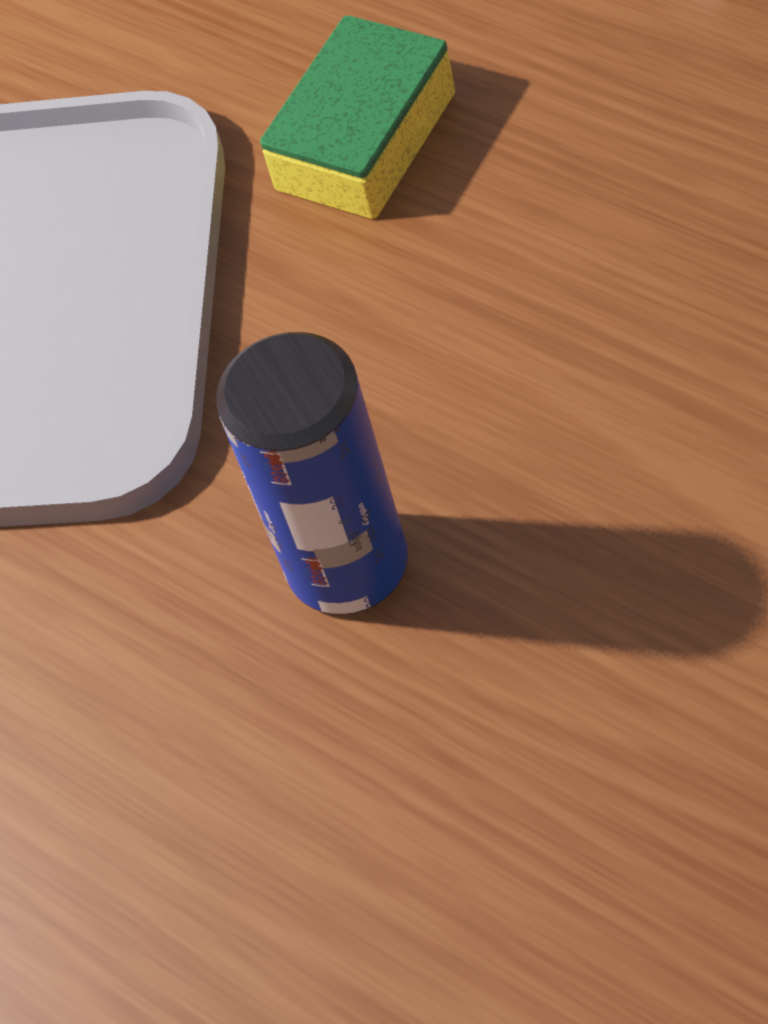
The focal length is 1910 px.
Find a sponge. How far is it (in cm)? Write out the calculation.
Pixel: (359, 116)
Opposite edges: (306, 198), (410, 31)
Apparent size = √((410 - 306)² + (198 - 31)²) = 197 px
Real size ≈ 9.6 cm
Depth = focal length × real size / apparent size = 1910 × 9.6 / 197 = 93.1 cm
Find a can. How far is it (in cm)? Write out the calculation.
Pixel: (314, 470)
Opposite edges: (251, 492), (379, 454)
Apparent size = √((379 - 251)² + (492 - 454)²) = 134 px
Real size ≈ 5.2 cm
Depth = focal length × real size / apparent size = 1910 × 5.2 / 134 = 74.1 cm
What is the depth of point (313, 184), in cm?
90.9
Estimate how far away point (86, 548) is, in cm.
83.9
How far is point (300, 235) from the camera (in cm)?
91.4
